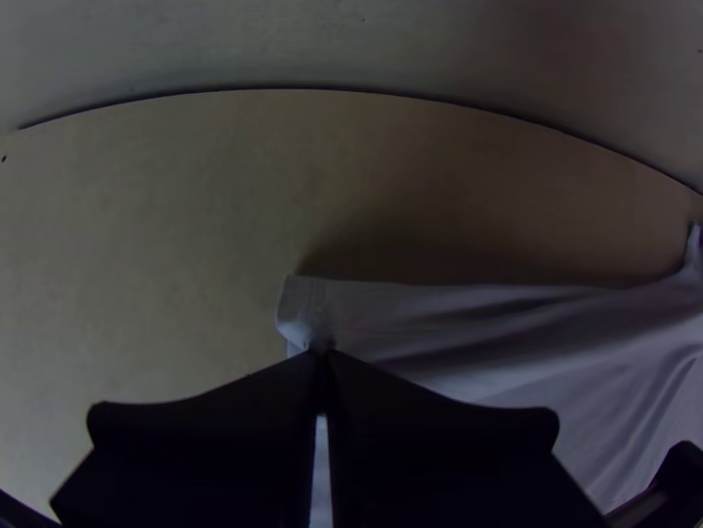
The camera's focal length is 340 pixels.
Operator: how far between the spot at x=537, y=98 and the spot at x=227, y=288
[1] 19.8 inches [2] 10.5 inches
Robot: 2
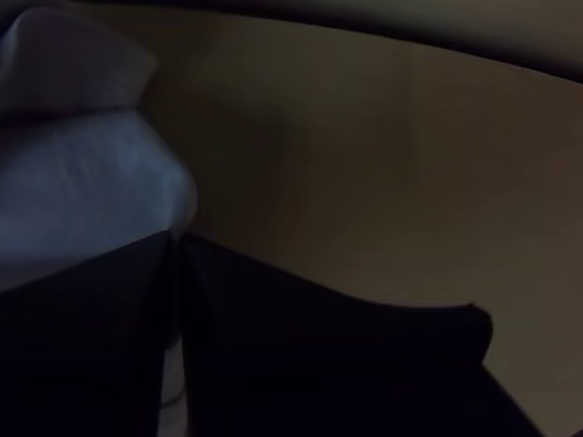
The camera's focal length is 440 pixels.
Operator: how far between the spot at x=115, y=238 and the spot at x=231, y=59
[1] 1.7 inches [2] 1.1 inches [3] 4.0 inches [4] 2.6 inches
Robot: 4
